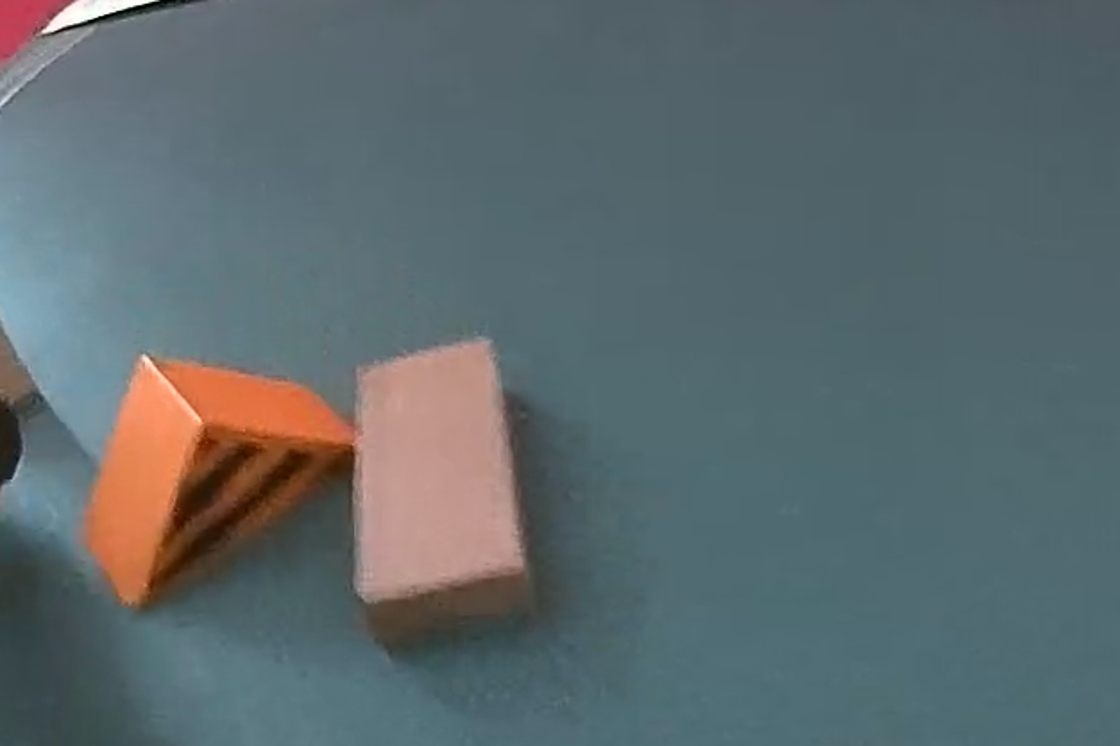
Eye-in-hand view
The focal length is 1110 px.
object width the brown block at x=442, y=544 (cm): 2.8
